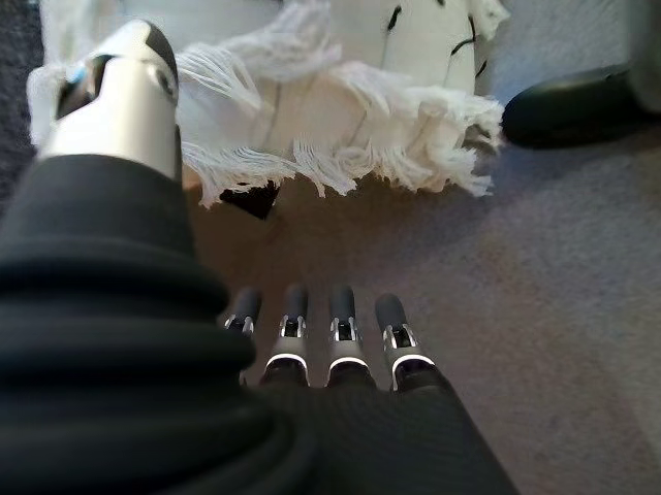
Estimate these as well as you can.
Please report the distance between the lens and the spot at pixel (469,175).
13.9 in
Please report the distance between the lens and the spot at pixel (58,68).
6.5 in
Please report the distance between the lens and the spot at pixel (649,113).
11.3 in
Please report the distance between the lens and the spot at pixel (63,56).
6.4 in
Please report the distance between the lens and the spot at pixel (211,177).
7.7 in
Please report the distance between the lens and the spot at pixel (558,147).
12.8 in
